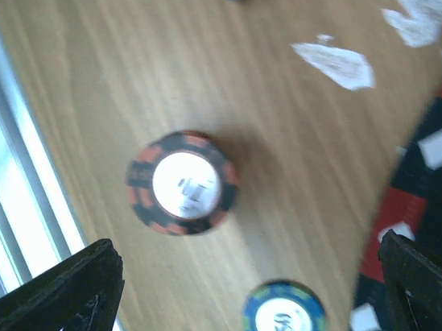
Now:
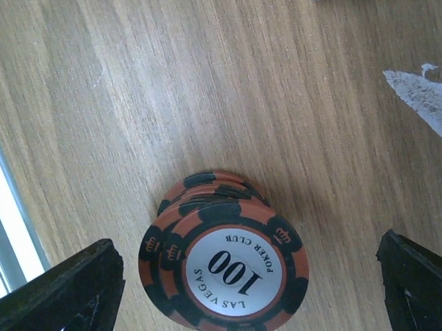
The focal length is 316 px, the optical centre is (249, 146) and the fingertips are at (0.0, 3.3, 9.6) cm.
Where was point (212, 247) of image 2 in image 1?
[170, 168]
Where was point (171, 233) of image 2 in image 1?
[143, 162]
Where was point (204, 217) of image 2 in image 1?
[161, 147]
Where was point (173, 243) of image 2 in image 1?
[144, 168]
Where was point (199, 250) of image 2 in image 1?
[161, 171]
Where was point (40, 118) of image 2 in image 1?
[66, 110]
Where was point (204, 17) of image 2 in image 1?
[167, 26]
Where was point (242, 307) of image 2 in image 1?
[194, 210]
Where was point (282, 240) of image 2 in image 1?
[216, 159]
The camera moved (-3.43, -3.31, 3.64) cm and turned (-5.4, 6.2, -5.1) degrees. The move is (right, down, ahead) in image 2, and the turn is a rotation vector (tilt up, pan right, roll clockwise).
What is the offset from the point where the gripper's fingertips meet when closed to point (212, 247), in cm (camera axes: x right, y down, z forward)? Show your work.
Match in image 1: (170, 168)
Lens distortion: small
Corrected for the turn = (170, 168) rotated by (5.4, -6.2, 5.1) degrees = (132, 130)
Disparity in y = 130 - 247 = -117 px
Pixels from centre = 130 - 146 = -16 px
Depth = (focal length · move down - pixels from centre · move ahead) / disparity = (316 · (-3.31) - (-16) · 3.64) / (-117) = (-1045.96 - (-58.24)) / (-117) = -987.72 / (-117) = 8.4 cm
Right of the camera = (x - centre x) · depth / focal length = (212 - 249) · 8.4 / 316 = -1.0 cm
Down from the camera = (y - centre y) · depth / focal length = (247 - 146) · 8.4 / 316 = 2.7 cm
From the fingertips = (right, down, depth) - fingertips = (-1.0, 2.7, 8.4) - (0.0, 3.3, 9.6) = (-1.0, -0.6, -1.2) cm
Would the fingertips close on that exact spot? yes
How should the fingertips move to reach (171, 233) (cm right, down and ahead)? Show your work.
Match in image 1: (143, 162)
Lens distortion: small
Corrected for the turn = (143, 162) rotated by (5.4, -6.2, 5.1) degrees = (104, 121)
Disparity in y = 121 - 233 = -112 px
Pixels from centre = 121 - 146 = -25 px
Depth = (focal length · move down - pixels from centre · move ahead) / disparity = (316 · (-3.31) - (-25) · 3.64) / (-112) = (-1045.96 - (-91)) / (-112) = -954.96 / (-112) = 8.5 cm
Right of the camera = (x - centre x) · depth / focal length = (171 - 249) · 8.5 / 316 = -2.1 cm
Down from the camera = (y - centre y) · depth / focal length = (233 - 146) · 8.5 / 316 = 2.3 cm
From the fingertips = (right, down, depth) - fingertips = (-2.1, 2.3, 8.5) - (0.0, 3.3, 9.6) = (-2.1, -1.0, -1.1) cm
Would the fingertips close on that exact spot? maybe
